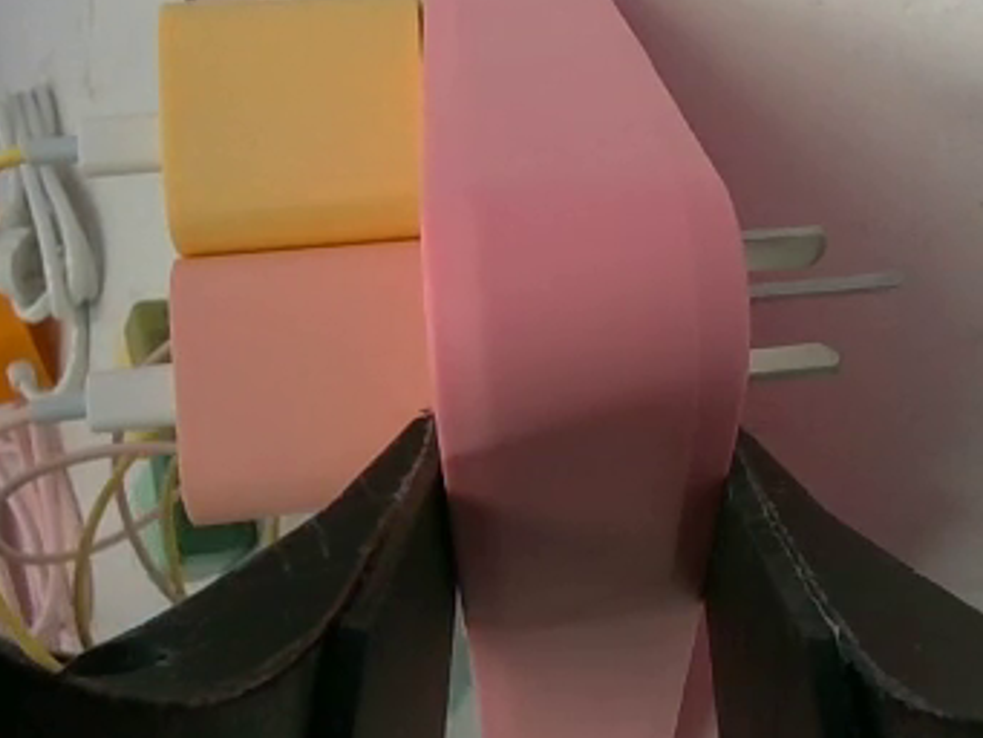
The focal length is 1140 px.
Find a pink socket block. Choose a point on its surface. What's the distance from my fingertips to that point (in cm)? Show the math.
Where the fingertips would meet: at (586, 448), depth ≈ 14.9 cm
Pink socket block: at (583, 263), depth ≈ 10.9 cm
Ahead = object depth - fingertip depth = 10.9 - 14.9 = -4.0 cm
Right of the fingertips ≈ 0.0 cm
Down from the fingertips ≈ -2.3 cm
Total distance = sqrt(ahead^2 + right^2 + down^2) = sqrt((-4.0)^2 + 0.0^2 + (-2.3)^2) = 4.6 cm
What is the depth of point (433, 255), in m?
0.108
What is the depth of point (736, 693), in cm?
11.4
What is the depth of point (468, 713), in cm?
26.4
